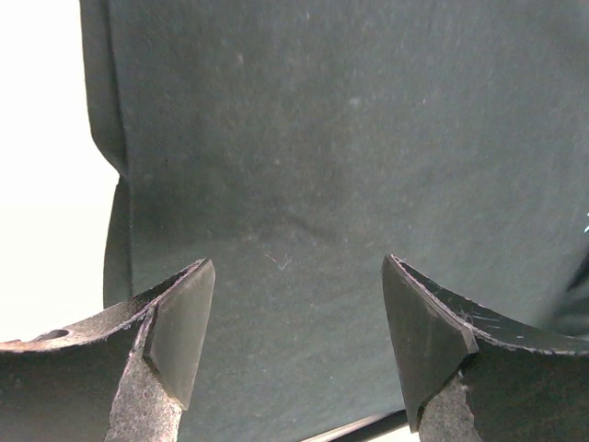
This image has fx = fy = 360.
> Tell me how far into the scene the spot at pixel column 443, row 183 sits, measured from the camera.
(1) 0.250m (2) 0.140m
(1)
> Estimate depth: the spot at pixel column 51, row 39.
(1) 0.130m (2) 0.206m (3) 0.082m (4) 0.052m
(1)
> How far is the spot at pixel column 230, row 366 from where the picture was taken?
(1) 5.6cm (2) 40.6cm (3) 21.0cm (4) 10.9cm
(3)
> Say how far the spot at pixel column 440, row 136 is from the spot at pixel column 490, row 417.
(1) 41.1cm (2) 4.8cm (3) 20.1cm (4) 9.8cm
(3)
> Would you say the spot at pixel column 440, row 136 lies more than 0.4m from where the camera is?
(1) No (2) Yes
(1)
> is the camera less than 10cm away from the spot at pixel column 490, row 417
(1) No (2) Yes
(2)
